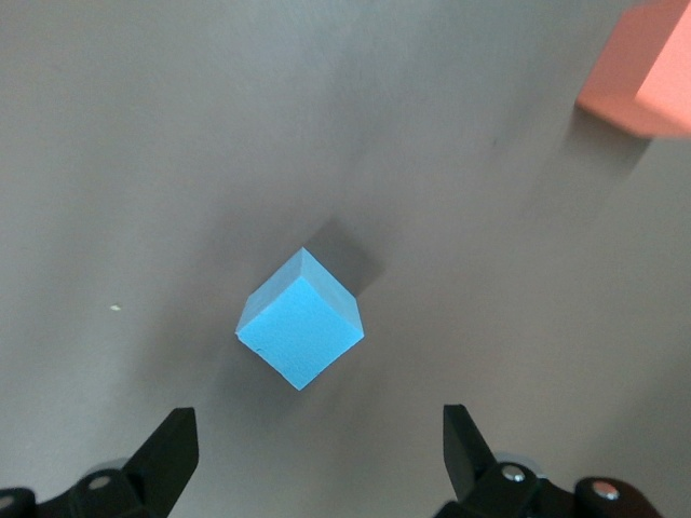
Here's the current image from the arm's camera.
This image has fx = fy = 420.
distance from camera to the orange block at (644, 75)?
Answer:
About 9.3 inches from the camera.
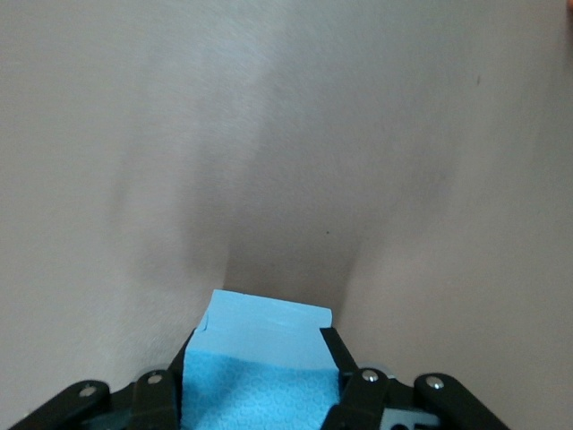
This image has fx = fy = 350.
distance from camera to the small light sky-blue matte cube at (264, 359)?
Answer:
About 4.7 inches from the camera.
